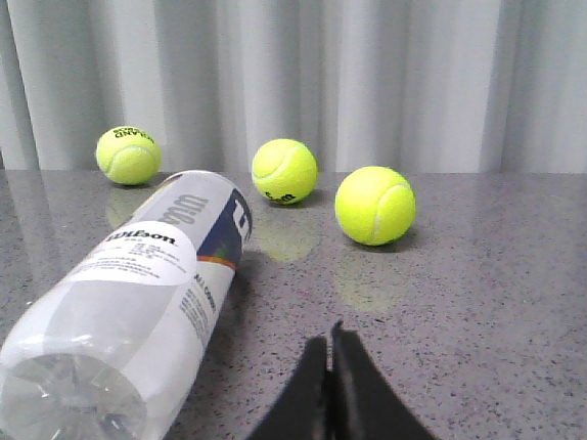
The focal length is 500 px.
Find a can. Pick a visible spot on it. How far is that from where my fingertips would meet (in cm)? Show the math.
Where the fingertips would meet: at (336, 372), depth ≈ 11.7 cm
Can: at (132, 316), depth ≈ 20.2 cm
Forward = object depth − fingertip depth = 20.2 − 11.7 = 8.5 cm
Right of the fingertips ≈ -7.9 cm
Down from the fingertips ≈ 0.1 cm
Distance = √(forward² + right² + down²) = √(8.5² + (-7.9)² + 0.1²) = 11.6 cm
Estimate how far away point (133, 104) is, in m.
0.642
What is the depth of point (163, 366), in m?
0.199
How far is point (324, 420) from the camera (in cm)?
8.2
